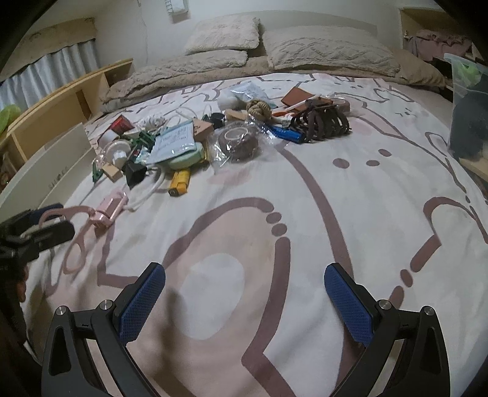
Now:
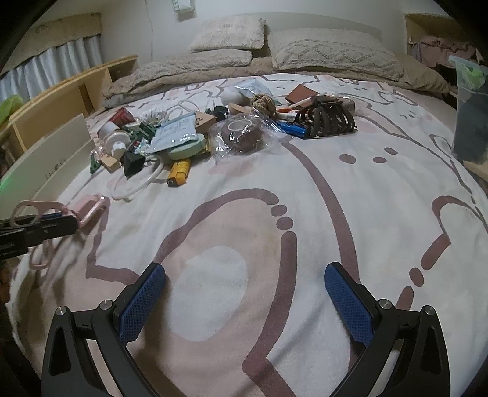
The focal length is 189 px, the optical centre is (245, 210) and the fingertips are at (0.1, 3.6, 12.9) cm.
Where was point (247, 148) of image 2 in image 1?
[244, 156]
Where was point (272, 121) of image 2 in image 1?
[267, 127]
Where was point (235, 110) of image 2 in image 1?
[232, 116]
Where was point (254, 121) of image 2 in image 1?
[249, 129]
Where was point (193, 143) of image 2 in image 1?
[192, 152]
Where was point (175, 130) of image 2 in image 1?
[174, 139]
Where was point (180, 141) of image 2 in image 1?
[180, 152]
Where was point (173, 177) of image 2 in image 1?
[174, 188]
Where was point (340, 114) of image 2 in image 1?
[334, 117]
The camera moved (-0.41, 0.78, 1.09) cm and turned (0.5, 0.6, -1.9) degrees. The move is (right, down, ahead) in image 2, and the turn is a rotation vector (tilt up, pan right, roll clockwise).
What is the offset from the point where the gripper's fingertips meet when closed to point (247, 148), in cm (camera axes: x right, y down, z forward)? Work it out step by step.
Same point in image 1: (244, 156)
Lens distortion: small
Corrected for the turn = (244, 156) rotated by (-0.5, -0.6, 1.9) degrees = (244, 158)
Shift in y = 158 - 148 = 10 px
Pixels from centre = 158 - 210 = -52 px
Depth = (focal length * move down - pixels from centre * move ahead) / shift = (189 * 0.78 - (-52) * 1.09) / 10 = (147.42 - (-56.68)) / 10 = 204.1 / 10 = 20.4 cm
Right of the camera: about 0.2 cm
Down from the camera: about -7.0 cm
From the fingertips = (right, down, depth) - fingertips = (0.2, -7.0, 20.4) - (0.1, 3.6, 12.9) = (0.1, -10.6, 7.5) cm
Between the fingers? no
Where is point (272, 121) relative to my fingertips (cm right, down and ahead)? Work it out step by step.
Same point in image 1: (267, 127)
Lens distortion: small
Corrected for the turn = (267, 127) rotated by (-0.5, -0.6, 1.9) degrees = (268, 130)
Shift in y = 130 - 121 = 9 px, too small to triangulate
Depth by eye: about 25.0 cm
Right of the camera: about 3.9 cm
Down from the camera: about -12.9 cm
From the fingertips = (right, down, depth) - fingertips = (3.9, -12.9, 25.0) - (0.1, 3.6, 12.9) = (3.8, -16.5, 12.1) cm
Between the fingers? no
